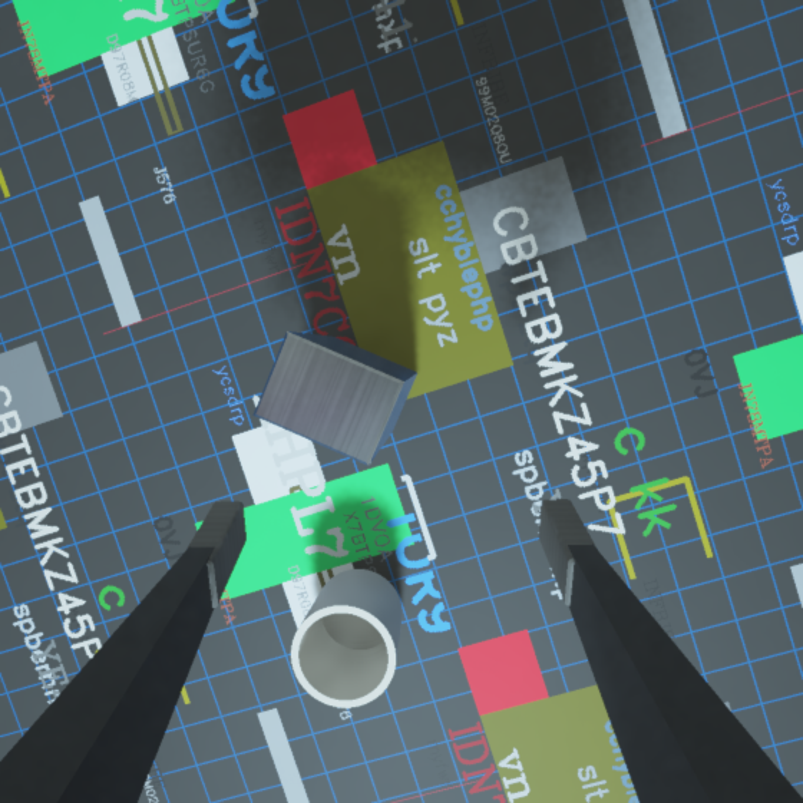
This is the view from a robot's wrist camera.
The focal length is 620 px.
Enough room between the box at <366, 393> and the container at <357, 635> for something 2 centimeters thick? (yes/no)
Yes
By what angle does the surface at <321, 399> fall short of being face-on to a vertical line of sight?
0 degrees
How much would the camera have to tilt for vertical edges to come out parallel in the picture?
84 degrees
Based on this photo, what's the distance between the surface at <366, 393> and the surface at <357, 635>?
11 centimeters
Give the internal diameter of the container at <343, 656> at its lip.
3 centimeters
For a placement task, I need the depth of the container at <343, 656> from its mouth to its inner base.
3 centimeters
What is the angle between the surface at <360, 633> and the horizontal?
0 degrees
